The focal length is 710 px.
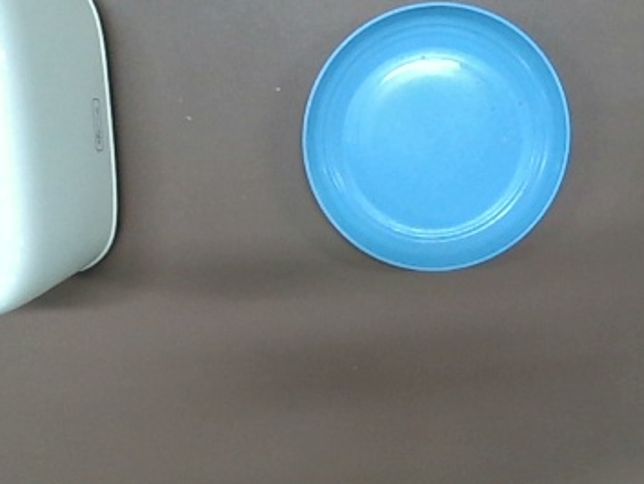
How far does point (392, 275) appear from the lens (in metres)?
0.571

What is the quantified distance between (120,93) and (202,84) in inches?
2.53

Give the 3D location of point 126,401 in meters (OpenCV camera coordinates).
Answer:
(-0.166, 0.135, 0.605)

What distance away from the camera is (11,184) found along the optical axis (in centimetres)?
40.6

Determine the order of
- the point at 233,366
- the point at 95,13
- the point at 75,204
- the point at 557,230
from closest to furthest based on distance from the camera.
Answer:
the point at 75,204
the point at 95,13
the point at 557,230
the point at 233,366

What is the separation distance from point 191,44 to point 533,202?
0.946ft

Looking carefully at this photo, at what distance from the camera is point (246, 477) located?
0.616m

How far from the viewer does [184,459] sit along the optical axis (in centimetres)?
61.5

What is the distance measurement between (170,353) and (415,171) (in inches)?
9.96

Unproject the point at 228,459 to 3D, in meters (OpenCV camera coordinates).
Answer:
(-0.081, 0.188, 0.613)

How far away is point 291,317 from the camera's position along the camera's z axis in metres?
0.582

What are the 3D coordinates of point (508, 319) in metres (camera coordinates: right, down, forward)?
(0.153, 0.063, 0.574)

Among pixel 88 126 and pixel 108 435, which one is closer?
pixel 88 126

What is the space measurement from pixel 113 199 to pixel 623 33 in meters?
0.408

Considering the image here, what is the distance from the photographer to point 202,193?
0.564 metres

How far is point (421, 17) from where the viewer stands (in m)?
0.510

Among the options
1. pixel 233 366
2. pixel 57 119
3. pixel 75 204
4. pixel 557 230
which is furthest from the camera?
pixel 233 366

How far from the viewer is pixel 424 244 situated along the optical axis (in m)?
0.553

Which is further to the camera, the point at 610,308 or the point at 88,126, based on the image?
the point at 610,308

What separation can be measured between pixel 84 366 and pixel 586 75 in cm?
47.0

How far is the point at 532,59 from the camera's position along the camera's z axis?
0.509 meters

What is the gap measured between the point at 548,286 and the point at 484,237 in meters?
0.072

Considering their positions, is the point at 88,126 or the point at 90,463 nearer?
the point at 88,126
